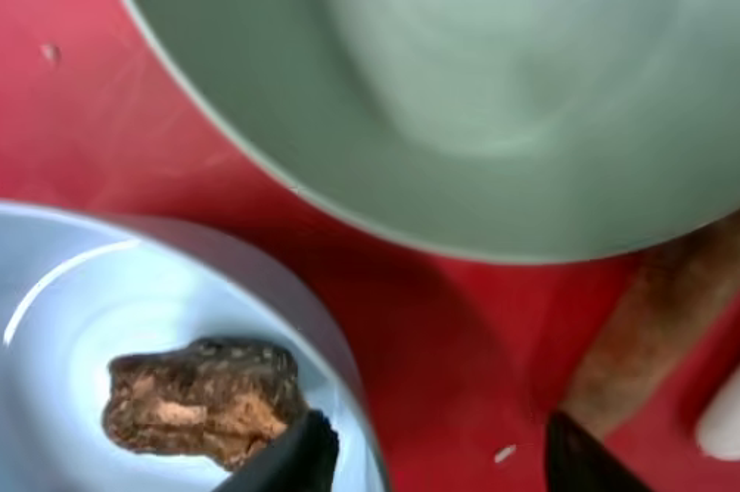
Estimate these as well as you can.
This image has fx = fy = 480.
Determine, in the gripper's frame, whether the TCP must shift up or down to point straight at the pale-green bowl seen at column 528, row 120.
Up
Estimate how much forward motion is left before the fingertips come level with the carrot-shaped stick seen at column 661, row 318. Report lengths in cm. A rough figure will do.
~3 centimetres
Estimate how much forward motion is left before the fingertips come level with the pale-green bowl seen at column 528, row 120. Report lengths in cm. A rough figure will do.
~5 centimetres
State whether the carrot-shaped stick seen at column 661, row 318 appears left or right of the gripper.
Right
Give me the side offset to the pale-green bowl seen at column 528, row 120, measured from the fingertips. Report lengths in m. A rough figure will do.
Right: 0.02 metres
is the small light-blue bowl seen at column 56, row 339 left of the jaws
Yep
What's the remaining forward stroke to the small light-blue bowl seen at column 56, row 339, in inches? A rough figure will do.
~1 inch
